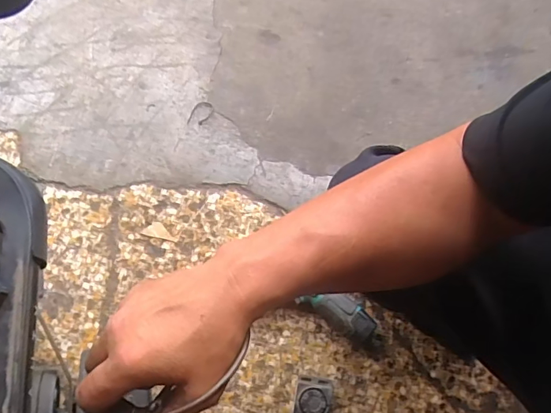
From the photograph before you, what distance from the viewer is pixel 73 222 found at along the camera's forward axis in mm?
823

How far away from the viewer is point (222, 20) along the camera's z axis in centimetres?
109.6

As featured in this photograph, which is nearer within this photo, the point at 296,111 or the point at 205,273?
the point at 205,273

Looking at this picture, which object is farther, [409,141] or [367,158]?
[409,141]

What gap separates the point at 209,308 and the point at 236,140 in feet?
2.11

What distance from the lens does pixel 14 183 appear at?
1.112 feet

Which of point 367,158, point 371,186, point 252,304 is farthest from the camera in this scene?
point 367,158

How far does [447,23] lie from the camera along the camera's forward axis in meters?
1.12

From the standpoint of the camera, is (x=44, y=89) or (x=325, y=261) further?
(x=44, y=89)

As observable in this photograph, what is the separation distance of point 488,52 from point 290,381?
0.84 metres

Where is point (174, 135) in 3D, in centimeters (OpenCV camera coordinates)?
(-19.9, -14.0, 90.8)

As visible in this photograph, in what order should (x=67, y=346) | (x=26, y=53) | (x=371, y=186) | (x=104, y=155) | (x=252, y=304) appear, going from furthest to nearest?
(x=26, y=53), (x=104, y=155), (x=67, y=346), (x=371, y=186), (x=252, y=304)

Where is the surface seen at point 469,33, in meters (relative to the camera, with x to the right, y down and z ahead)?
(0.451, -0.401, 1.098)

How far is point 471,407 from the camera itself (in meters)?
0.73

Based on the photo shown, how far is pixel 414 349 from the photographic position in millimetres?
761

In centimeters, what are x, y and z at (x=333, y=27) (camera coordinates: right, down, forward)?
(13.2, -41.0, 107.7)

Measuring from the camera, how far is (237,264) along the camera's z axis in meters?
0.31

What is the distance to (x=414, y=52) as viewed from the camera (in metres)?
1.06

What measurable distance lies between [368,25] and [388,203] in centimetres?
87.9

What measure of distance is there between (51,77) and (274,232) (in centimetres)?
84.5

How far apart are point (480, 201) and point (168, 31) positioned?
919 mm

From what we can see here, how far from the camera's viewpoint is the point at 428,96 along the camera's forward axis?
3.220ft

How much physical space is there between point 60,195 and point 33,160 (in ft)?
0.31
